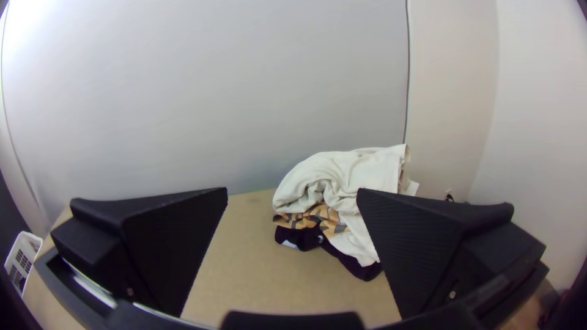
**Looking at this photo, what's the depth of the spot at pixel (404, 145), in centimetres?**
35.4

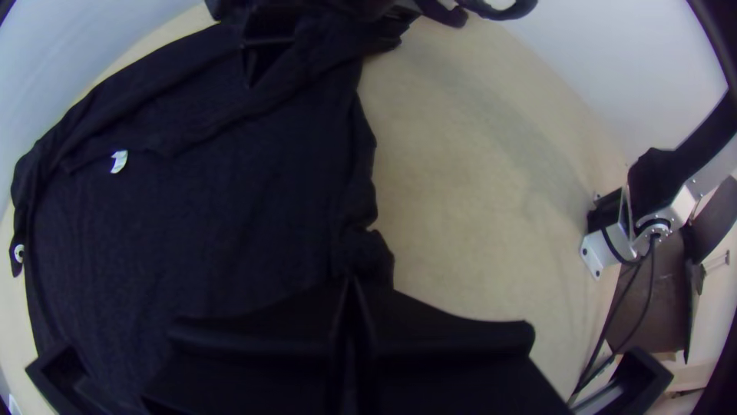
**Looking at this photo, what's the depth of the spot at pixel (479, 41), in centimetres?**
30.4

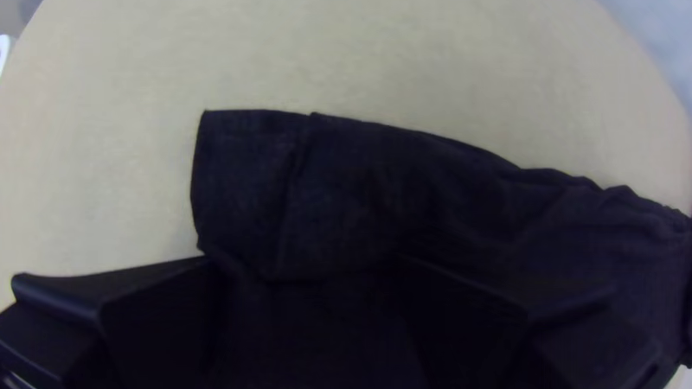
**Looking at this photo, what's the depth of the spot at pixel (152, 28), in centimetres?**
10.9

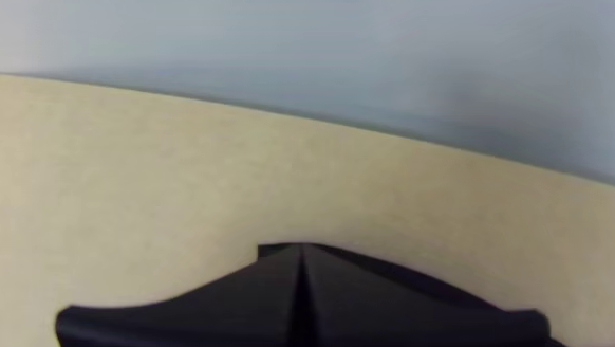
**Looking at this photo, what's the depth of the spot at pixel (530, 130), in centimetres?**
17.4

